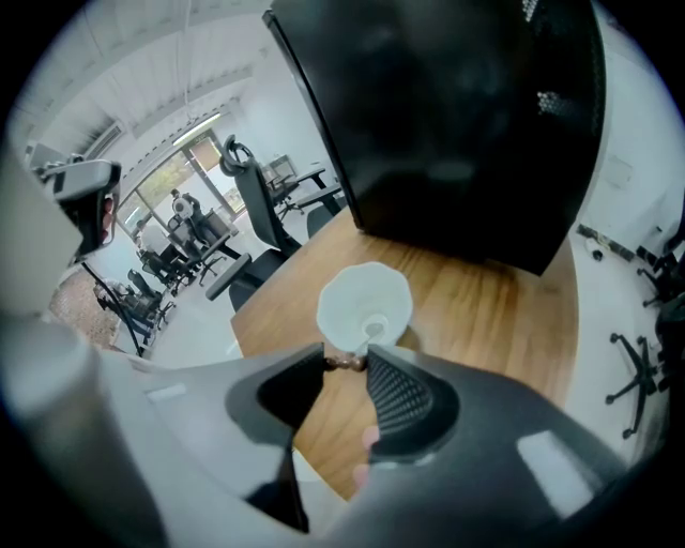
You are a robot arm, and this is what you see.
Is distance camera to the cup smaller than 0.09 meters? Write 1 for yes and 0 for no.

0

